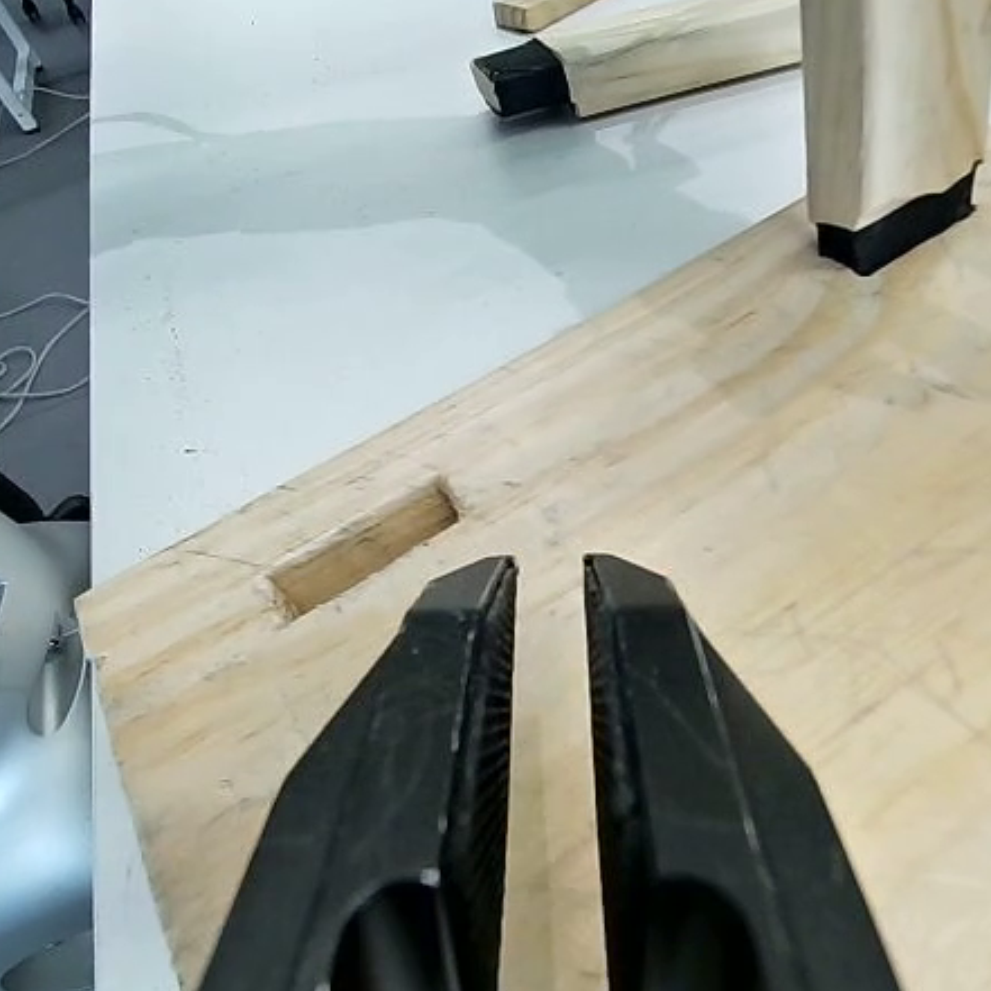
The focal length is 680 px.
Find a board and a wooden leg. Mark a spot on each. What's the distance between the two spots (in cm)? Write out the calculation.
Board: pixel (926, 486), depth ≈ 13.1 cm
Wooden leg: pixel (902, 30), depth ≈ 13.6 cm
Offset in the image plane ≈ 9.1 cm
Depth offset = 13.6 − 13.1 = 0.5 cm
Total distance = √(offset in the image plane² + depth offset²) = √(9.1² + 0.5²) = 9.1 cm
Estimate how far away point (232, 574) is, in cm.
14.5
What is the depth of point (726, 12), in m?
0.245
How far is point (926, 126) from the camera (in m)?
0.149
